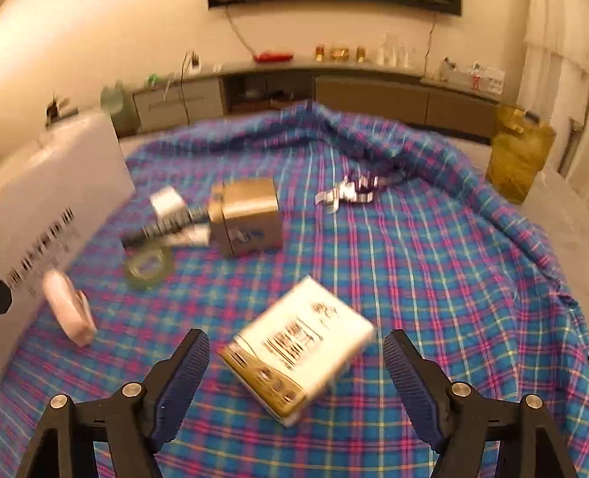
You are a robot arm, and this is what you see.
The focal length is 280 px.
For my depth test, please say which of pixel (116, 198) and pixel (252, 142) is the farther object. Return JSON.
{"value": "pixel (252, 142)"}

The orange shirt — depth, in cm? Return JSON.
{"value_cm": null}

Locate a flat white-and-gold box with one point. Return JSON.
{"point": [301, 350]}

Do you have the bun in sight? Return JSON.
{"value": false}

